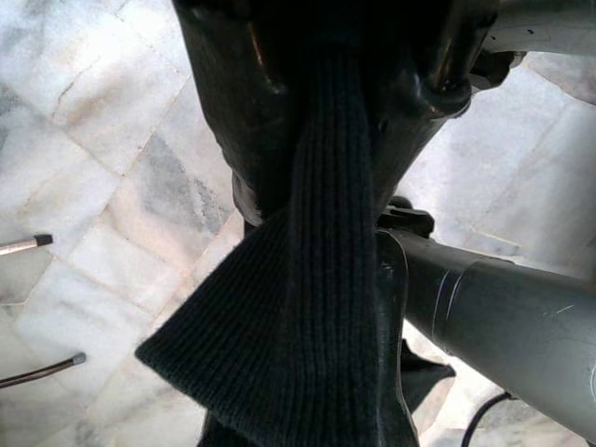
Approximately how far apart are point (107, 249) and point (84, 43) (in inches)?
17.16

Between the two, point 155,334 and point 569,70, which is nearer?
point 155,334

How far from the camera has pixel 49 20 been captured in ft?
2.44

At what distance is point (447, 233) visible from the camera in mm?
831

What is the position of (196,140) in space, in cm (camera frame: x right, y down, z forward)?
(-21.8, -19.0, 80.1)

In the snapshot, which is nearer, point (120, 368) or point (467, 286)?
point (467, 286)

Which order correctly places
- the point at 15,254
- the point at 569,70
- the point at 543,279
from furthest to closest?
the point at 15,254
the point at 569,70
the point at 543,279

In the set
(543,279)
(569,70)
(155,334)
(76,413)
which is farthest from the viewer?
(76,413)

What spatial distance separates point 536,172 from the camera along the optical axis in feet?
2.59

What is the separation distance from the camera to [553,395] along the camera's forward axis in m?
0.21

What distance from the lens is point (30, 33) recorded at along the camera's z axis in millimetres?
751

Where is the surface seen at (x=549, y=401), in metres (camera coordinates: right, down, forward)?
(0.143, 0.098, 0.214)

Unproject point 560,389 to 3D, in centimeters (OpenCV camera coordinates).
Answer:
(14.2, 8.7, 20.4)

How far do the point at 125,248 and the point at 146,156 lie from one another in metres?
0.22

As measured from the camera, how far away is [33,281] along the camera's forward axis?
896 mm

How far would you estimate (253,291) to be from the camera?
2.58 inches

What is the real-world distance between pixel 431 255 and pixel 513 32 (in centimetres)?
20.8

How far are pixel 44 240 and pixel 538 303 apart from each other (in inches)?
37.65

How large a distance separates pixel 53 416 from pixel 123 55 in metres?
0.95

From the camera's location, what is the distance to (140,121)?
78.9 centimetres

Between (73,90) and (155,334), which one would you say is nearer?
(155,334)

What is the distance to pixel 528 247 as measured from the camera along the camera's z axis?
836 millimetres

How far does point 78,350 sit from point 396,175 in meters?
1.10
